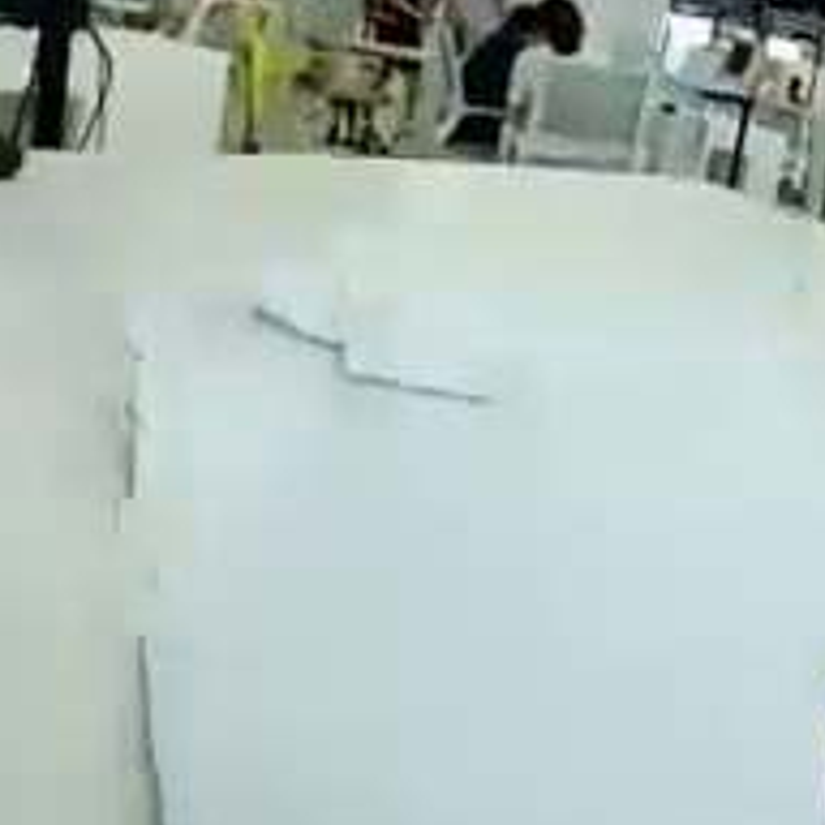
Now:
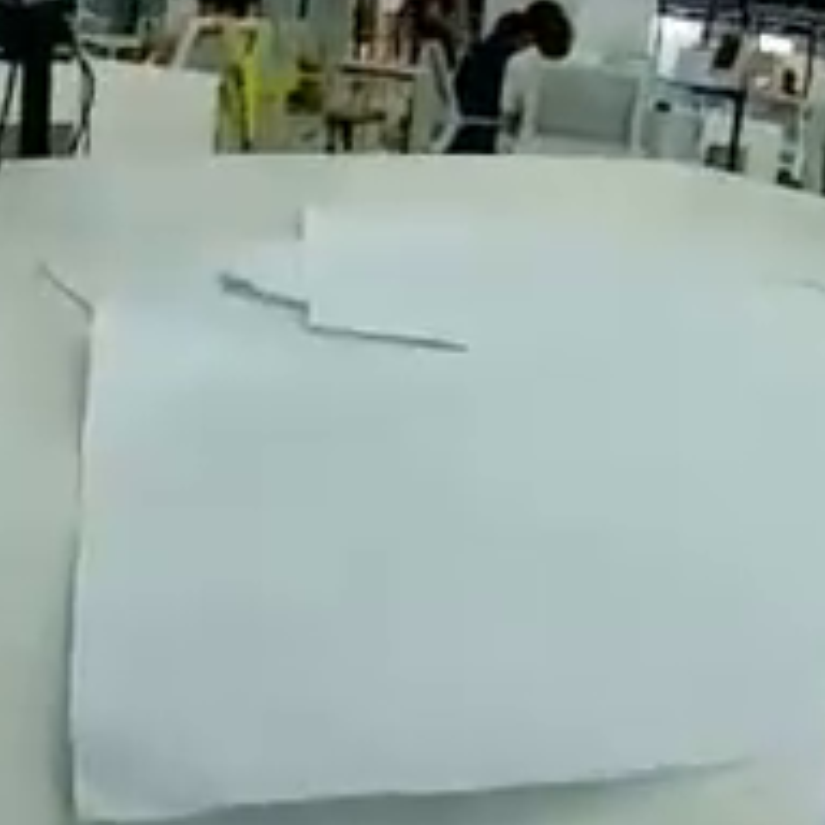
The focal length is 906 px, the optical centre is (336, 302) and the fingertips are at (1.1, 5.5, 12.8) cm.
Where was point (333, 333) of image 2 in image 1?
[368, 380]
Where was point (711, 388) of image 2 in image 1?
[728, 452]
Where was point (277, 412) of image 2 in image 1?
[314, 454]
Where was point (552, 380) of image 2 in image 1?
[579, 439]
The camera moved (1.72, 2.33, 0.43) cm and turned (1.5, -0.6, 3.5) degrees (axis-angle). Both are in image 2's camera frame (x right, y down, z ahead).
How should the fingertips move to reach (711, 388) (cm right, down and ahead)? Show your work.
Match in image 1: (728, 452)
Lens distortion: too large to triangulate
Depth ≈ 31.6 cm
Right of the camera ≈ 14.0 cm
Down from the camera ≈ 3.2 cm
From the fingertips = (right, down, depth) − fingertips = (14.0, 3.2, 31.6) − (1.1, 5.5, 12.8) = (12.9, -2.3, 18.8) cm
Between the fingers? no
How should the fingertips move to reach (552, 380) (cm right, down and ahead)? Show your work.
Match in image 1: (579, 439)
Lens distortion: small
With the camera's turn undone = (579, 439) rotated by (-1.5, 0.6, -3.5) degrees = (599, 448)
Shift in y = 448 − 380 = 68 px
Pixels from centre = 448 − 302 = 146 px
Depth = (focal length × move down − pixels from centre × move ahead) ÷ shift = (906 × 2.33 − 146 × 0.43) ÷ 68 = (2110.98 − 62.78) ÷ 68 = 2048.2 ÷ 68 = 30.1 cm
Right of the camera = (x − centre x) × depth ÷ focal length = (552 − 336) × 30.1 ÷ 906 = 7.2 cm
Down from the camera = (y − centre y) × depth ÷ focal length = (380 − 302) × 30.1 ÷ 906 = 2.6 cm
From the fingertips = (right, down, depth) − fingertips = (7.2, 2.6, 30.1) − (1.1, 5.5, 12.8) = (6.1, -2.9, 17.3) cm
Between the fingers? no
